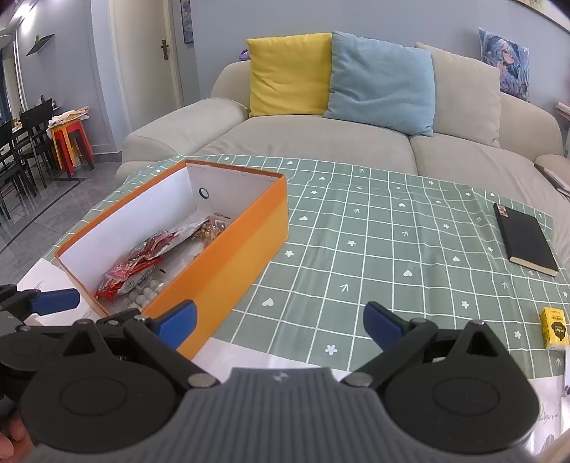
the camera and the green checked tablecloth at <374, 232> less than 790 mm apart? Yes.
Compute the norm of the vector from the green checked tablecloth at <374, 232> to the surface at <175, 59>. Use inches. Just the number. 118.6
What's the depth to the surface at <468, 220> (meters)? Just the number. 0.468
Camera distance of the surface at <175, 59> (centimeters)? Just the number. 229.5
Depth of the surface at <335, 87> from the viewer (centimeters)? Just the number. 94.6
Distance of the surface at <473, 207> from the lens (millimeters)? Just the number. 499
